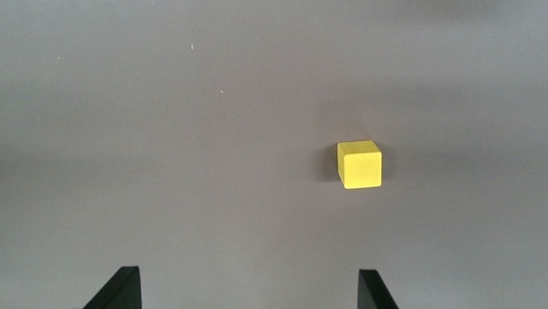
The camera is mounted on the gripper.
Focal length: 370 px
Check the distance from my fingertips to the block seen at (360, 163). around 33.8 centimetres
